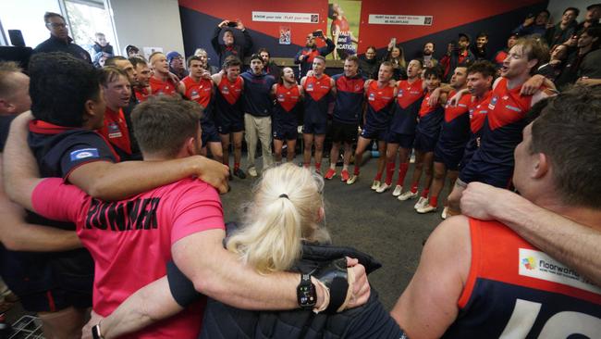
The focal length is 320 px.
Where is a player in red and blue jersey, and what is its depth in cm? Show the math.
Pixel: (504, 121)
Opposite edges: (456, 212), (535, 40)
Size in the image = sqrt((535 - 456)^2 + (212 - 40)^2) = 189 px
True size ≈ 133.9 cm
Distance = focal length * true size / size in the image = 320 * 133.9 / 189 = 226.7 cm
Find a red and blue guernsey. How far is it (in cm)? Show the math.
Pixel: (454, 132)
Opposite edges: (447, 166), (463, 95)
Size in the image = sqrt((463 - 447)^2 + (166 - 95)^2) = 73 px
True size ≈ 63.4 cm
Distance = focal length * true size / size in the image = 320 * 63.4 / 73 = 277.9 cm
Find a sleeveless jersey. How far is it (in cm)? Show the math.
Pixel: (503, 125)
Opposite edges: (493, 163), (514, 88)
Size in the image = sqrt((514 - 493)^2 + (163 - 88)^2) = 78 px
True size ≈ 55.0 cm
Distance = focal length * true size / size in the image = 320 * 55.0 / 78 = 225.6 cm
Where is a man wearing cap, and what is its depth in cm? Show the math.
Pixel: (60, 38)
Opposite edges: (43, 15), (89, 62)
Size in the image = sqrt((89 - 43)^2 + (62 - 15)^2) = 66 px
True size ≈ 68.1 cm
Distance = focal length * true size / size in the image = 320 * 68.1 / 66 = 330.2 cm
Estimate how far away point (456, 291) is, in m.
0.940
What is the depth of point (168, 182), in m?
1.123
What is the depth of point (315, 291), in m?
0.917
